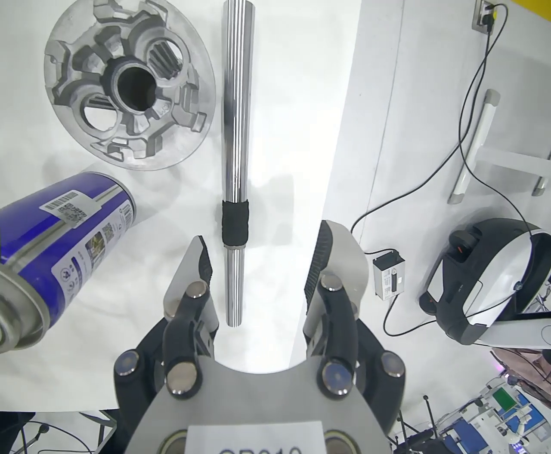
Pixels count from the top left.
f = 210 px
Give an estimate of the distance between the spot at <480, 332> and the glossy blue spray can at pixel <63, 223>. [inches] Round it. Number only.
63
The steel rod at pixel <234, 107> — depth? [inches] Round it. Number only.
5
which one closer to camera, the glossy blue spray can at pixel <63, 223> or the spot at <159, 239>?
glossy blue spray can at pixel <63, 223>
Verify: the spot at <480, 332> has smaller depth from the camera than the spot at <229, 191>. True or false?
false
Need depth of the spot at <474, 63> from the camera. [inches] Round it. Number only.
26
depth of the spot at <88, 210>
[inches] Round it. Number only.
4
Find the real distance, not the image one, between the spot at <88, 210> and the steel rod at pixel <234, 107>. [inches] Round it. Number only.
4
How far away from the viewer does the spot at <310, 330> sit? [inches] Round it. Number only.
3
